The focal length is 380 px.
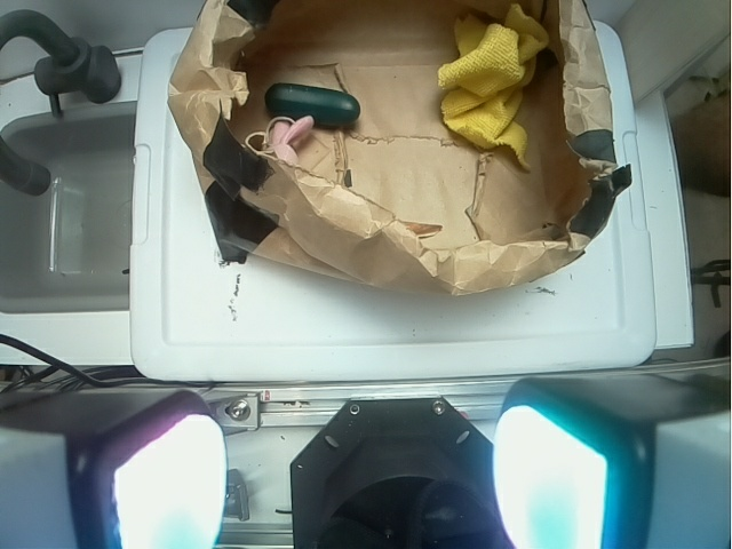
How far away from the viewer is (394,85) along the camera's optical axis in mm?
291

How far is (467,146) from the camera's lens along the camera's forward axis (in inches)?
11.18

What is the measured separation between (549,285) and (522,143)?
107mm

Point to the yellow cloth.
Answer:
(488, 78)

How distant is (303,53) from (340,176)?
0.108 metres

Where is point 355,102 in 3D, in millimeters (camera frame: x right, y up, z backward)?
(6, 132, -278)

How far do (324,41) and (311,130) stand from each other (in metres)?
0.073

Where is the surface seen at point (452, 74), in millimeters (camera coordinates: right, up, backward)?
(71, 140, -251)

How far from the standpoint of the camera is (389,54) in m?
0.290

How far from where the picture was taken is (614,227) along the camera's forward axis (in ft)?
0.930

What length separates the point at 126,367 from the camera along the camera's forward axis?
0.288 m

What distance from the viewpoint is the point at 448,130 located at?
285 millimetres

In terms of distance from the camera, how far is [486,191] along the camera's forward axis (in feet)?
0.908

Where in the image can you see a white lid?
(379, 327)

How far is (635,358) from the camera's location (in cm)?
27.4
